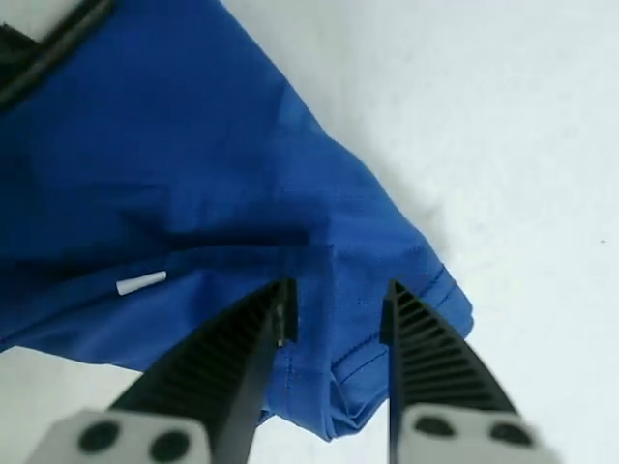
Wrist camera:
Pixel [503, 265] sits 19 cm from the camera.
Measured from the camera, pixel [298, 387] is 17 cm away.
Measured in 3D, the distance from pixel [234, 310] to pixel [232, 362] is 2 cm.
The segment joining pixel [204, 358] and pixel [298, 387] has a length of 8 cm.
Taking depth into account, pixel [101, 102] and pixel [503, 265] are 17 cm apart.
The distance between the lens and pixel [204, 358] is 9 cm.
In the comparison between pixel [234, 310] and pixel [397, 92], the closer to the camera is pixel [234, 310].
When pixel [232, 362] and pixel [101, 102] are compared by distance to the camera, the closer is pixel [232, 362].
